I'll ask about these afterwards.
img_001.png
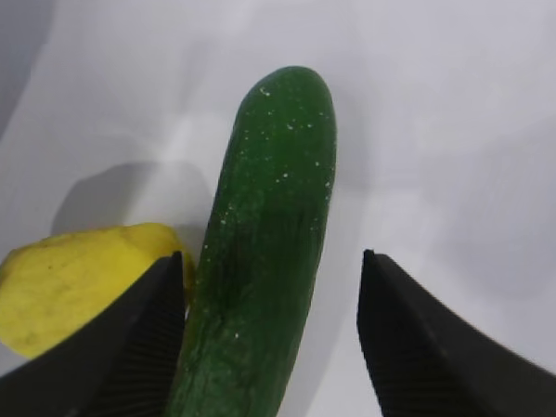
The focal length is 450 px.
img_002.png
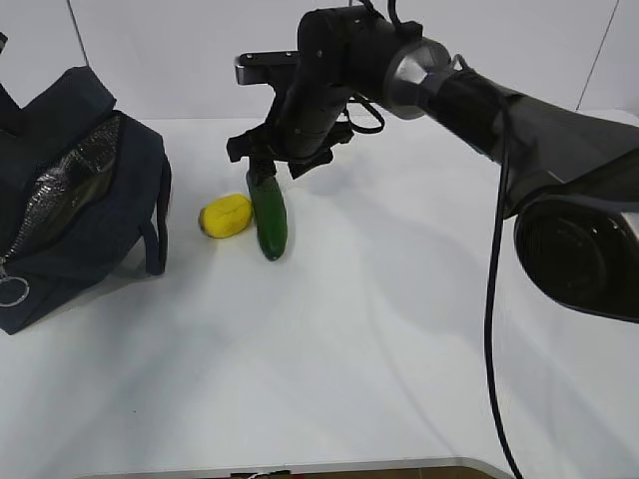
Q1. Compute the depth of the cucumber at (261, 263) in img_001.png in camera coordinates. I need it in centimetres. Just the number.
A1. 13.9

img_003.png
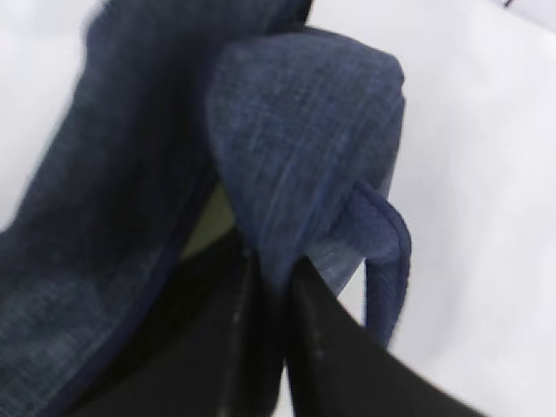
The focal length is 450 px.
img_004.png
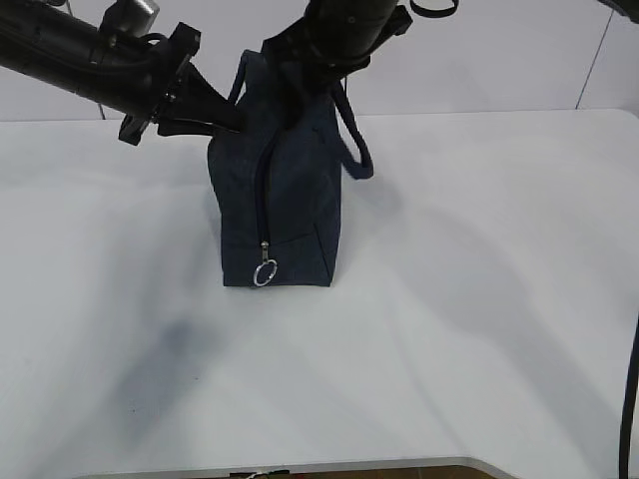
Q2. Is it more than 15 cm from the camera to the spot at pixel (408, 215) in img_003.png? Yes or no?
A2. yes

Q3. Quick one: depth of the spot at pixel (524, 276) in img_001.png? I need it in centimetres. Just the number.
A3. 17.0

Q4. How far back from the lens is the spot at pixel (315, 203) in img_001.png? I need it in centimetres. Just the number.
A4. 14.7

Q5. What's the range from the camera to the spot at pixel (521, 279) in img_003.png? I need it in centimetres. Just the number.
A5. 31.9

